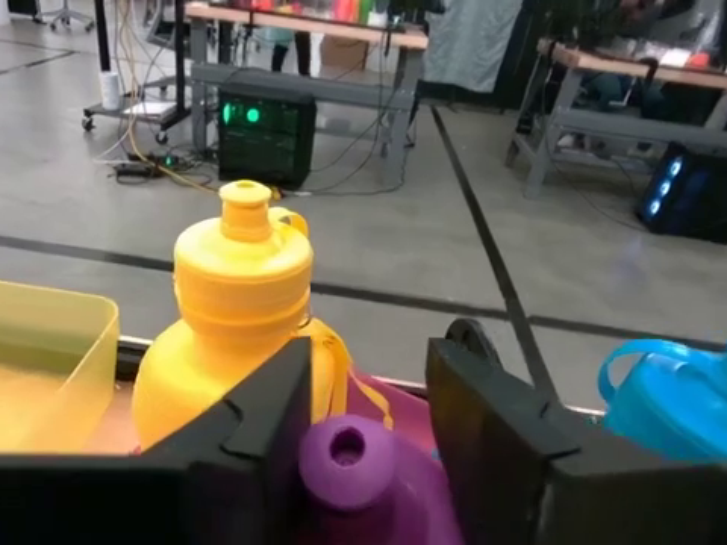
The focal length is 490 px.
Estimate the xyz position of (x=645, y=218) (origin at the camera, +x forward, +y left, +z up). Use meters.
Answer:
(3.080, -1.676, 0.321)

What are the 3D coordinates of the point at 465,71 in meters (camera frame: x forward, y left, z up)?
(4.979, -1.000, 1.987)

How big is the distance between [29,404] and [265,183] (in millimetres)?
2501

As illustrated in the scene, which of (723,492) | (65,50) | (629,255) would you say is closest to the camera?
(723,492)

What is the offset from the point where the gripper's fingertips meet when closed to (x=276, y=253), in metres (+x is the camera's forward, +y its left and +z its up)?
(0.056, 0.031, 0.025)

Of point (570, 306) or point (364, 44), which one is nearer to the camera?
point (570, 306)

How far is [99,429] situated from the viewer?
0.945ft

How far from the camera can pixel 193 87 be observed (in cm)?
272.1

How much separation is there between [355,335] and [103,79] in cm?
246.8

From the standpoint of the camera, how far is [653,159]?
3324 millimetres

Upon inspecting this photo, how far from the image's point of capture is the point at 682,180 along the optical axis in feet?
9.43

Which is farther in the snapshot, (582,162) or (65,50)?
(65,50)

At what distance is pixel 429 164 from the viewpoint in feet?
11.27

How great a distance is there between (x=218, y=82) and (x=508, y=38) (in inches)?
130.96

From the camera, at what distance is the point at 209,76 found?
8.559 ft

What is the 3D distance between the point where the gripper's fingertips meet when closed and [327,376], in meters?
0.09

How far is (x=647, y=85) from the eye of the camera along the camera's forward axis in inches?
115.26

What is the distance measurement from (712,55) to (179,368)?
3723 mm

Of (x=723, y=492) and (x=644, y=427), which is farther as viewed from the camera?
(x=644, y=427)

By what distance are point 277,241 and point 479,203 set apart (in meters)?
2.92

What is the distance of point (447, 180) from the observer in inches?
126.37

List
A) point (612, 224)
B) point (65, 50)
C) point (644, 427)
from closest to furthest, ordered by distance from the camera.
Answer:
point (644, 427) < point (612, 224) < point (65, 50)

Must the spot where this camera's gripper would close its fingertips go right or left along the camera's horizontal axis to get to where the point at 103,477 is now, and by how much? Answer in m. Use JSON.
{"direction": "left", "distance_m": 0.020}

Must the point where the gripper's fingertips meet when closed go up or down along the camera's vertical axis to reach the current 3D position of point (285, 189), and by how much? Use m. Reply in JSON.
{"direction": "up", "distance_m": 0.475}

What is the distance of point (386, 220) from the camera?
2.60 metres

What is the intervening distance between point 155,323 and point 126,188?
110.5 centimetres

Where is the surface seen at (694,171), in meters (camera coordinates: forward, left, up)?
(2.845, -1.803, 0.552)
